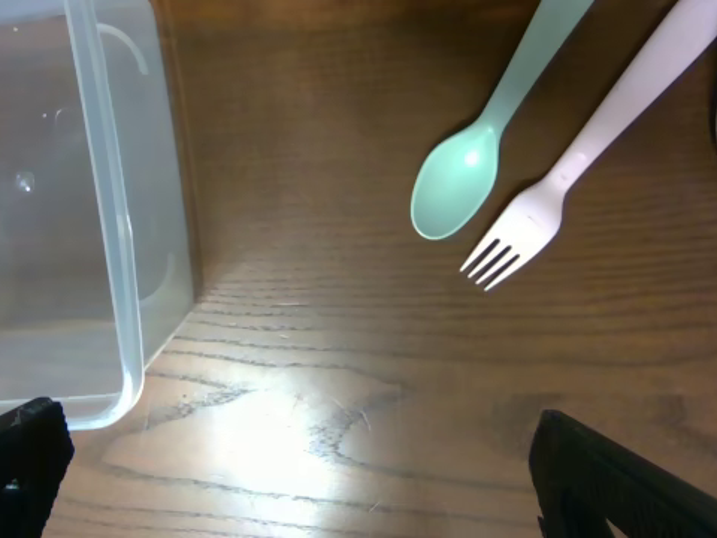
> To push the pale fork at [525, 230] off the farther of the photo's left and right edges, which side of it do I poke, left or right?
right
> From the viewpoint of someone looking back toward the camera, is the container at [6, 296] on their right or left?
right
